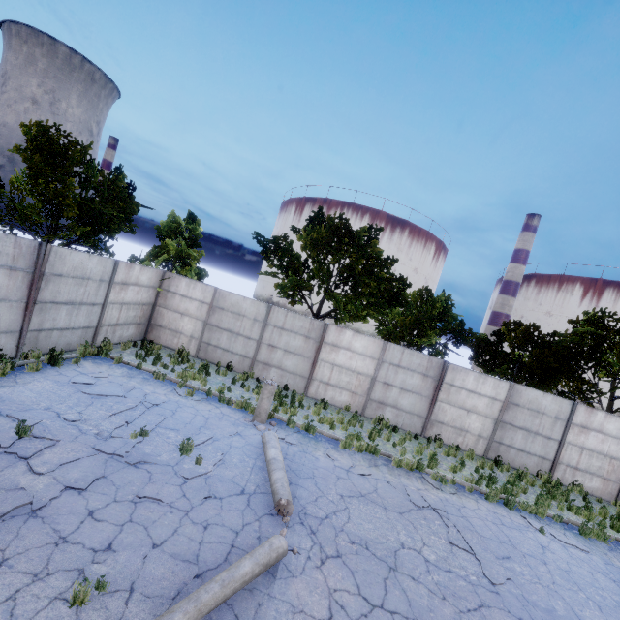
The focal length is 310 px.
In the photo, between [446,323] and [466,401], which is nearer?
[466,401]

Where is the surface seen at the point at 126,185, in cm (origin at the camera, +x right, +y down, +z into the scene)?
(-863, -585, 1458)

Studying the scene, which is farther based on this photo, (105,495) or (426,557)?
(426,557)

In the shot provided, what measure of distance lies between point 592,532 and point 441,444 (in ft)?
16.8

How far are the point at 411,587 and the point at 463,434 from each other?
1000cm

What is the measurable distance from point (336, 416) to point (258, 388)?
366cm

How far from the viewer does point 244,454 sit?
8.39m

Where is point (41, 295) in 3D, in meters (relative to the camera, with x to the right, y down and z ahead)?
(-8.50, -0.44, 9.80)

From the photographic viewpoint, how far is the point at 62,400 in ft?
26.9

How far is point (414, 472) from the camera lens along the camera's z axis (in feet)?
34.7

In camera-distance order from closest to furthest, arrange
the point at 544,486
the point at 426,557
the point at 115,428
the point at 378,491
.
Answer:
the point at 426,557
the point at 115,428
the point at 378,491
the point at 544,486

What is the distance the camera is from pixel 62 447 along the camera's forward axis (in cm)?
648

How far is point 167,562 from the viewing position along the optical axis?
4.72 metres

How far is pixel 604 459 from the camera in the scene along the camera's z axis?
1373cm

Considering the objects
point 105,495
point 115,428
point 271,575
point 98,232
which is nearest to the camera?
point 271,575

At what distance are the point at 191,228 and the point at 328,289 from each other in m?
8.36

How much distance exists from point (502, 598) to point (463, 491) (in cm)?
429

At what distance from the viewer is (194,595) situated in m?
4.14

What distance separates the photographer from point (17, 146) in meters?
12.4

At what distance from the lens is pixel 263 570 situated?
4.98m

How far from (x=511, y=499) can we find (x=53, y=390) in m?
14.2

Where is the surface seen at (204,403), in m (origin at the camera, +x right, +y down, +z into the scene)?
(-3.66, 3.25, 10.79)

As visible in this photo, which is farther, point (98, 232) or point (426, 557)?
point (98, 232)
